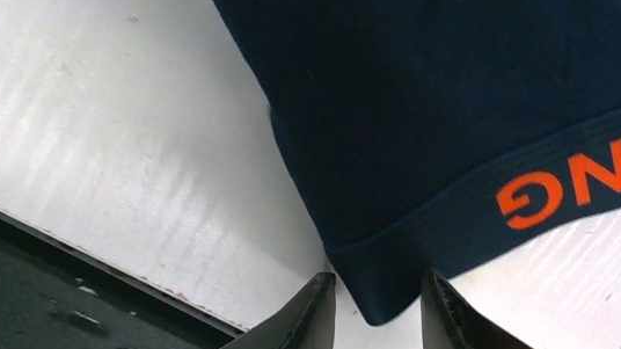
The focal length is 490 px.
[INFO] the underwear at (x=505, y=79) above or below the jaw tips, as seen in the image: above
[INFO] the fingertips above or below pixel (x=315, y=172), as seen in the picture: below
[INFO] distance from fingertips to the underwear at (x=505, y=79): 7 centimetres
